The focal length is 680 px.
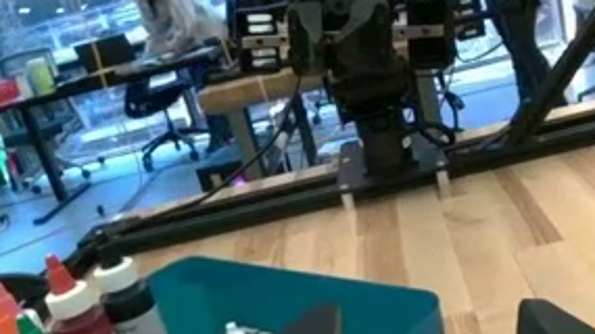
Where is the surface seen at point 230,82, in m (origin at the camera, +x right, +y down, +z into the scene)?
(-0.197, -0.255, 2.132)

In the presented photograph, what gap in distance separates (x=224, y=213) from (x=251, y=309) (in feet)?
1.041

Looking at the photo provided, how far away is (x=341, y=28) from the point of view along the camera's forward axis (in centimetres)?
57.7

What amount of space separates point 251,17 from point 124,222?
39.1 cm

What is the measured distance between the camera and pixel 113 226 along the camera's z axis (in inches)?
34.26

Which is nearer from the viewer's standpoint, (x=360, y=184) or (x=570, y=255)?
(x=570, y=255)

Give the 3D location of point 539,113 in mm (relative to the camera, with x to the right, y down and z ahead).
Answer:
(267, -59, 726)

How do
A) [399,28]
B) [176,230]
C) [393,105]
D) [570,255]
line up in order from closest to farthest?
[570,255], [399,28], [393,105], [176,230]

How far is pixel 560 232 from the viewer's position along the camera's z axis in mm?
544

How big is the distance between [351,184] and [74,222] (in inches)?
132.78

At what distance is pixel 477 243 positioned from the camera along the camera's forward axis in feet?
1.876

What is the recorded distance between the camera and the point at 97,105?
14.802 feet

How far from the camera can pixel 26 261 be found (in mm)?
3470

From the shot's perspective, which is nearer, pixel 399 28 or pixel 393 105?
pixel 399 28

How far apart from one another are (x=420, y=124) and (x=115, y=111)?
13.050ft

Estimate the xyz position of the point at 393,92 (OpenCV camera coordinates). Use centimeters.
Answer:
(10.2, -7.7, 71.0)

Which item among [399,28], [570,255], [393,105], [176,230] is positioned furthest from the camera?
[176,230]

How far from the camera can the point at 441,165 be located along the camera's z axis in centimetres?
73.2

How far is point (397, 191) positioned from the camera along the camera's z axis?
0.751 meters

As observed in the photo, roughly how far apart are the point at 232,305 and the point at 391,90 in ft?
0.994

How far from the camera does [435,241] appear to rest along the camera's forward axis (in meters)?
0.598

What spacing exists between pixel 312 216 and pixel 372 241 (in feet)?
0.430
